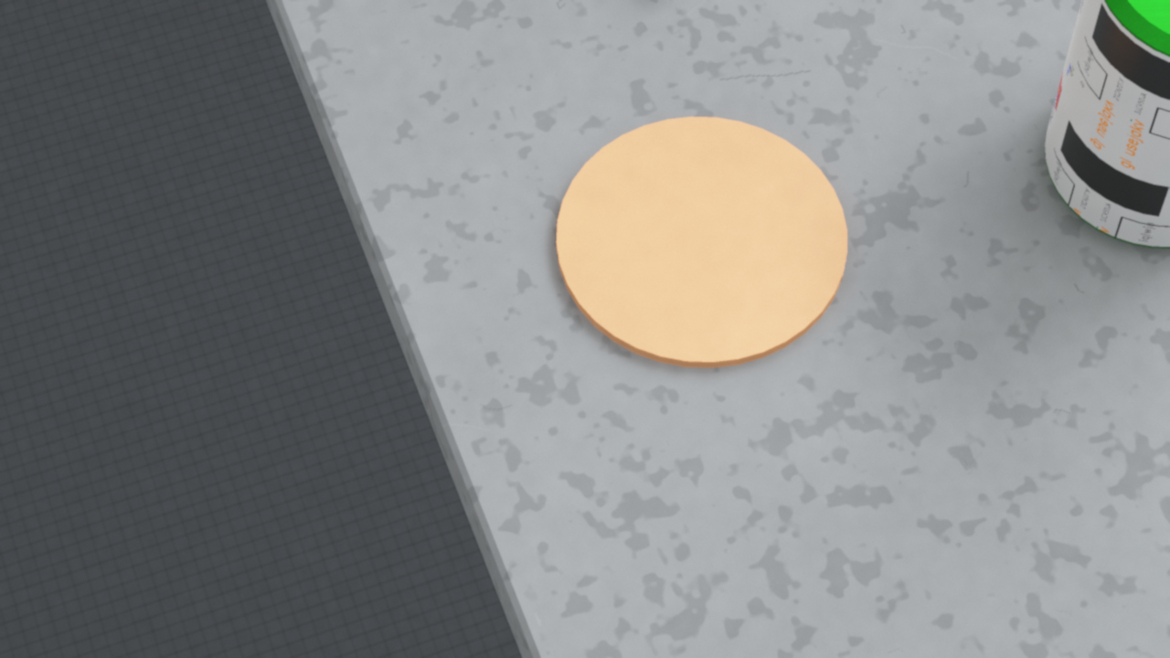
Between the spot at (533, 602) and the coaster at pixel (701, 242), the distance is 5.6 inches.
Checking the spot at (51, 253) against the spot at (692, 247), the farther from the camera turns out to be the spot at (51, 253).
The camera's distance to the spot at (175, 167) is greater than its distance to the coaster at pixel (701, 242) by 43.8 inches.
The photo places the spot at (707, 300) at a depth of 33.2 inches.
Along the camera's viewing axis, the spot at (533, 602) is 31.1 inches out.
